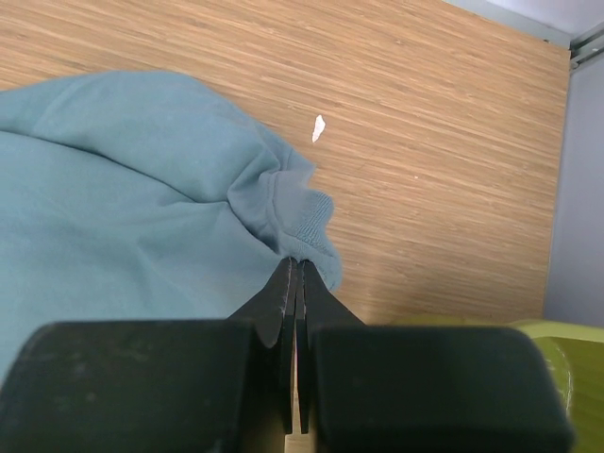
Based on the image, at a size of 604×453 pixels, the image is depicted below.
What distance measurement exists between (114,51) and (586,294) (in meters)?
0.560

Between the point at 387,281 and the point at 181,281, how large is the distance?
20.3 cm

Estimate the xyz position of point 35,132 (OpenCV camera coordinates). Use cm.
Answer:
(-20.9, -7.3, 28.6)

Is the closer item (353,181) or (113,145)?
(113,145)

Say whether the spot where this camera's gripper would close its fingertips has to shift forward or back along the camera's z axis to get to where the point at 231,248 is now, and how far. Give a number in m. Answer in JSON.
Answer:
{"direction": "forward", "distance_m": 0.132}

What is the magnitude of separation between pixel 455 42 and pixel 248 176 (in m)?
0.304

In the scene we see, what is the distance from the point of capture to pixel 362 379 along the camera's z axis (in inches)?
1.25

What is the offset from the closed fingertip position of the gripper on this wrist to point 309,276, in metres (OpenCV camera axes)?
(0.005, -0.001, -0.025)

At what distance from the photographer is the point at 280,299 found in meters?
0.100

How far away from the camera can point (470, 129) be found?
0.414 meters

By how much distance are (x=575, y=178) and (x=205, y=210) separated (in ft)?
1.498

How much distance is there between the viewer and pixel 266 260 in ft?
0.907

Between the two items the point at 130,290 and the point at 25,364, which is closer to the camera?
the point at 25,364

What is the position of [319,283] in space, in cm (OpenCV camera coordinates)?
(0.5, 1.8, 11.6)

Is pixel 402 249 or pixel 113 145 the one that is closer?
pixel 113 145

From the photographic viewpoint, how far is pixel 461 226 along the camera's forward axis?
402 millimetres

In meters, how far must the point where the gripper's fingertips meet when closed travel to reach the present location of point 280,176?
0.153

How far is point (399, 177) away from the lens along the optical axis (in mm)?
389

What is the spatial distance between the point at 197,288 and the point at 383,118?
0.838 ft

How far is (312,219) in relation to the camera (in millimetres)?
264

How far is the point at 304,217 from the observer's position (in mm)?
267

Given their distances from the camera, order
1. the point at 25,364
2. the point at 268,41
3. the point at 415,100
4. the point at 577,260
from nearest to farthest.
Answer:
1. the point at 25,364
2. the point at 268,41
3. the point at 415,100
4. the point at 577,260

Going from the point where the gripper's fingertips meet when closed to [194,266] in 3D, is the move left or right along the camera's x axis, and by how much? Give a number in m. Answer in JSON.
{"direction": "left", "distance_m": 0.081}

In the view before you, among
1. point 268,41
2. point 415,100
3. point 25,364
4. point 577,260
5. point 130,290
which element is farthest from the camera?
point 577,260

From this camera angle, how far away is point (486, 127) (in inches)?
16.52

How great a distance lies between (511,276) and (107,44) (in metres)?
0.474

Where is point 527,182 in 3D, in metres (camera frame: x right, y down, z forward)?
(0.261, -0.051, 0.427)
